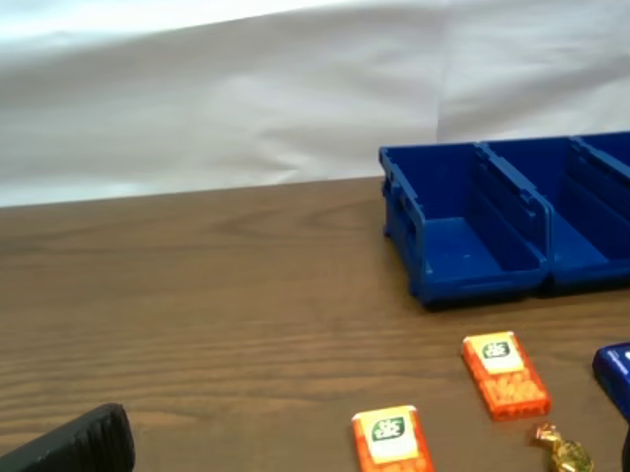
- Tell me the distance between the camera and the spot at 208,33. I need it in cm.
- 52.1 cm
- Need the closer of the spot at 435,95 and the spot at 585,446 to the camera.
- The spot at 585,446
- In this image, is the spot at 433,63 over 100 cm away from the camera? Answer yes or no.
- No
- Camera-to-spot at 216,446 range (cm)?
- 29.9 cm
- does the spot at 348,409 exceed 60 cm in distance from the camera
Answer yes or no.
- No
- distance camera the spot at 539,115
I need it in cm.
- 59.0 cm
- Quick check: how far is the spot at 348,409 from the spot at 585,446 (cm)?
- 14.0 cm
